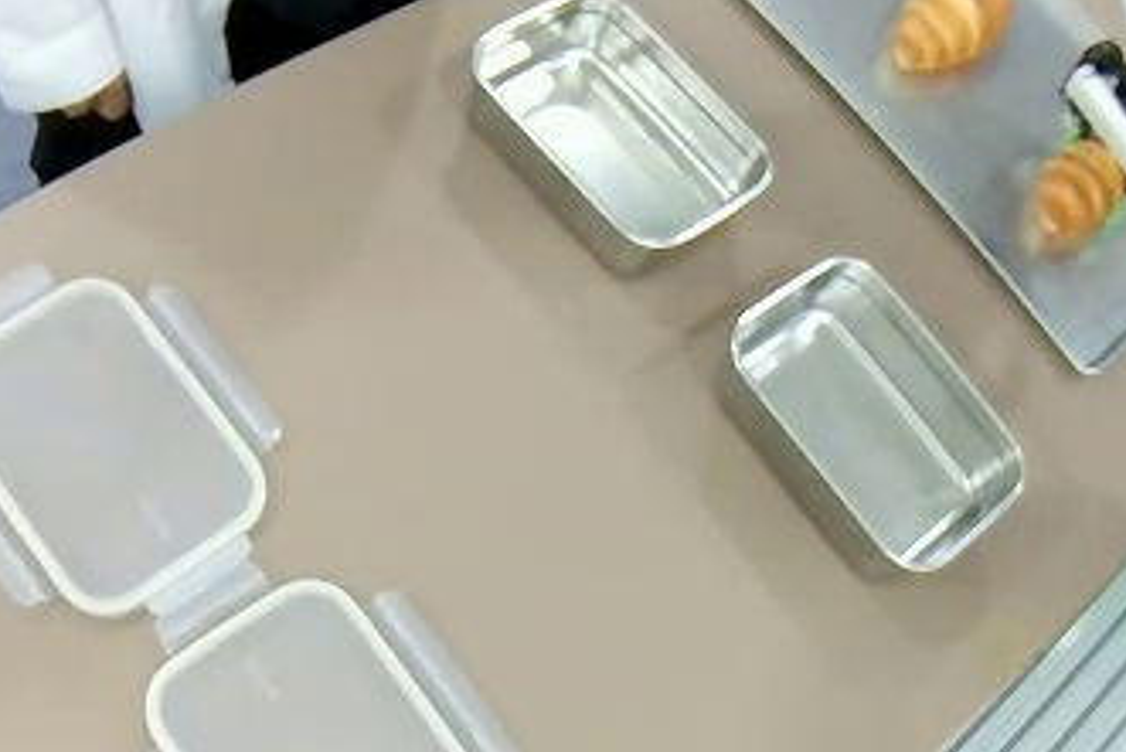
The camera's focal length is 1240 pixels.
Determine whether the clip-lock lid at (76, 410) is narrower than 20 centimeters.
Answer:
Yes.
Which is closer to the camera if you compare the clip-lock lid at (76, 410) and the bread at (944, 28)?
Answer:
The clip-lock lid is nearer the lens.
